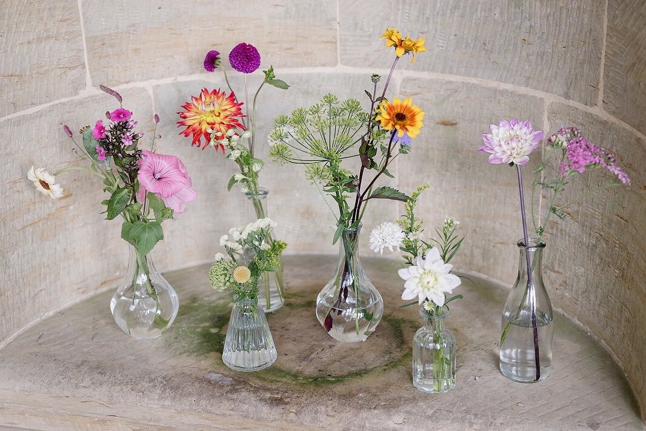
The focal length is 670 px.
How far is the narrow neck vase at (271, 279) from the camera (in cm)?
147.8
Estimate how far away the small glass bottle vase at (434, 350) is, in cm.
117.2
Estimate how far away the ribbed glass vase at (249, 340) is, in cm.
125.8
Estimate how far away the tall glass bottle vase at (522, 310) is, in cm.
117.8
